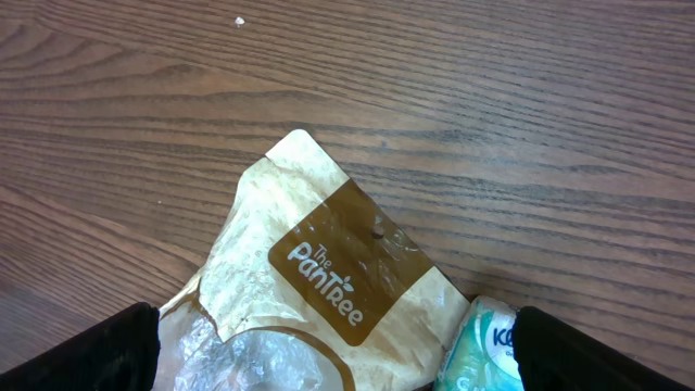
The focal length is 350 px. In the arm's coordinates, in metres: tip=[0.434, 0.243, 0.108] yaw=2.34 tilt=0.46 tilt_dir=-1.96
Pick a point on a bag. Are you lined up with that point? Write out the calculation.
Bag: at (326, 272)
Spot straight below the gripper: (381, 253)
Offset right in the picture: about -0.028 m
Offset up in the picture: about -0.008 m
Picture right, in the arm's axes = (cos(yaw), sin(yaw)) = (cos(2.34), sin(2.34)) = (-0.696, 0.718)
Picture up, in the arm's axes = (-sin(yaw), cos(yaw)) = (-0.718, -0.696)
Move = offset right * picture right + offset up * picture up = -0.028 * (-0.696, 0.718) + (-0.008) * (-0.718, -0.696) = (0.025, -0.015) m
Goal = tip + move = (0.434, 0.243) + (0.025, -0.015) = (0.459, 0.228) m
Length of the move = sqrt(0.025^2 + (-0.015)^2) = 0.029 m
Lined up (within 0.02 m)? 0.029 >= 0.02, so no
